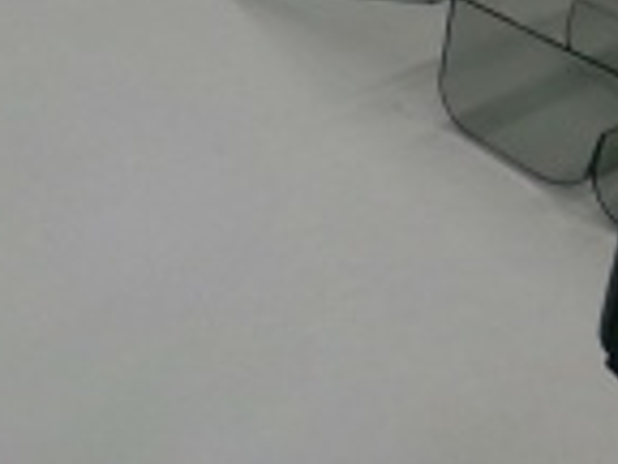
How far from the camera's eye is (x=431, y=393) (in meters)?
0.236

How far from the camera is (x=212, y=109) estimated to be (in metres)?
0.328

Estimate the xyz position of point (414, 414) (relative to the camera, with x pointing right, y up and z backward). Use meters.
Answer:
(0.024, -0.043, -0.230)

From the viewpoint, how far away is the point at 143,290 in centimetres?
25.6

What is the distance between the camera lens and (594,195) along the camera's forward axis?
300mm

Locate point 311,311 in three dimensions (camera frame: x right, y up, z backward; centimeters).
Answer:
(0.0, -2.1, -25.5)

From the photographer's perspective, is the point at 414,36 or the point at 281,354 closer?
the point at 281,354

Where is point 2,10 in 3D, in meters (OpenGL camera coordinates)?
(-0.132, 0.095, -0.384)

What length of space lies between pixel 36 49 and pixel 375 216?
6.32 inches

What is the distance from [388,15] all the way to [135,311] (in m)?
0.192

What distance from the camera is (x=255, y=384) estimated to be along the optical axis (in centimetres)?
23.3

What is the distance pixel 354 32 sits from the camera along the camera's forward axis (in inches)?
14.75

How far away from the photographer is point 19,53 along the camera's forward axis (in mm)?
356

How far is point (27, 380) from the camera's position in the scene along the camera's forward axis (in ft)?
0.751

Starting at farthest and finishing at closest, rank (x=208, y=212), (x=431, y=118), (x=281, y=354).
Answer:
1. (x=431, y=118)
2. (x=208, y=212)
3. (x=281, y=354)

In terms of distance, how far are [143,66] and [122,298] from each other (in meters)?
0.127

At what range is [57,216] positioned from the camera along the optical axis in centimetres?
27.9

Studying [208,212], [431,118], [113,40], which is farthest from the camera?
[113,40]

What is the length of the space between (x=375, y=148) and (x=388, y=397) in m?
0.106

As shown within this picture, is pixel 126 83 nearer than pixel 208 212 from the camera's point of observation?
No

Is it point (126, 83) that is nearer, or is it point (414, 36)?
point (126, 83)

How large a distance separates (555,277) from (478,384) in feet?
0.158

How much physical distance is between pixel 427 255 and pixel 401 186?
1.27 inches
